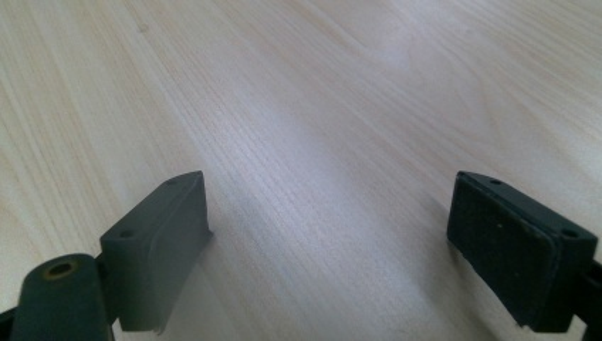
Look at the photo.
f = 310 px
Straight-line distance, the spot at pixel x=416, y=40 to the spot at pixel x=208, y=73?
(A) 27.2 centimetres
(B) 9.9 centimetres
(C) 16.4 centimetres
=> B
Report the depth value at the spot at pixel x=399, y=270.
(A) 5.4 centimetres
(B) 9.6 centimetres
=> B
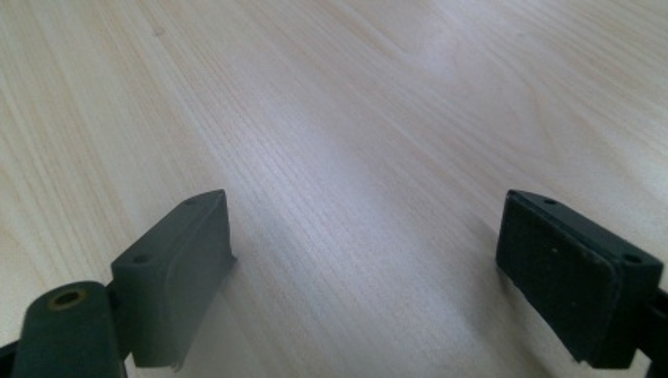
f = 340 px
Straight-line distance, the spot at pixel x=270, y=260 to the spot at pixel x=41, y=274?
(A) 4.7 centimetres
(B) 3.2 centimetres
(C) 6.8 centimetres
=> C
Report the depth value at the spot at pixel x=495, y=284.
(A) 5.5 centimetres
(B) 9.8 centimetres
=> B
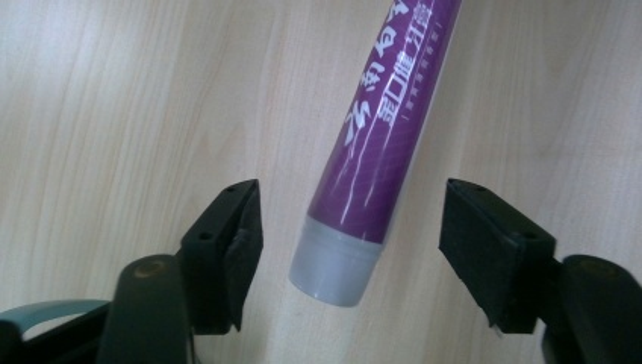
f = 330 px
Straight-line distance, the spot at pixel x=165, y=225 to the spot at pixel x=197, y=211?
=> 2.3 centimetres
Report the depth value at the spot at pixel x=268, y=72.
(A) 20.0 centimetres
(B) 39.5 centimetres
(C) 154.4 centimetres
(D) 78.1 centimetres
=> A
